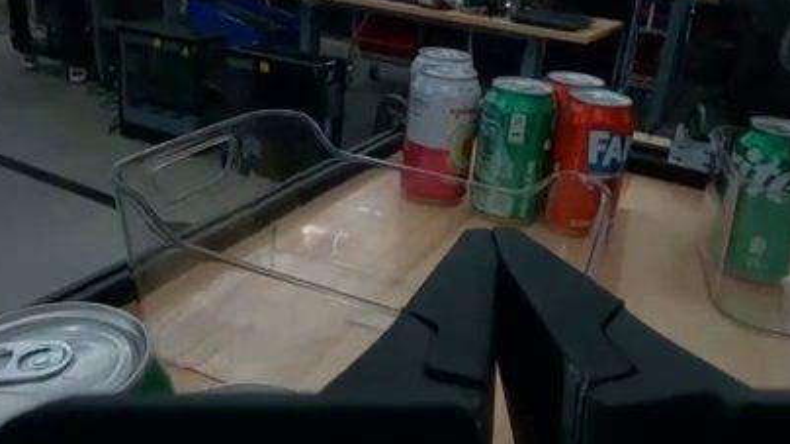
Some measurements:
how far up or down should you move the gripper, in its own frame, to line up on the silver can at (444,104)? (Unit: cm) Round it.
10 down
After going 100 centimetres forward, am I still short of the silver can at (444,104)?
Nope.
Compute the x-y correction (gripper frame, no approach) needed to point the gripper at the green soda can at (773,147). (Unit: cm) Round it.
24 right, 10 down
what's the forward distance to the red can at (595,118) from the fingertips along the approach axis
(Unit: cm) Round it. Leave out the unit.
40
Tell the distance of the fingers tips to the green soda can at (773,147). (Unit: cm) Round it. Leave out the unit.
44
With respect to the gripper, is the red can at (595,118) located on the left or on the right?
right
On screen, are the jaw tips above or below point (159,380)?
Above.
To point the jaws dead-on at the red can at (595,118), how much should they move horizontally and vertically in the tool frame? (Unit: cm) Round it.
13 right, 10 down
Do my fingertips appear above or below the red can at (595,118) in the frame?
Below.
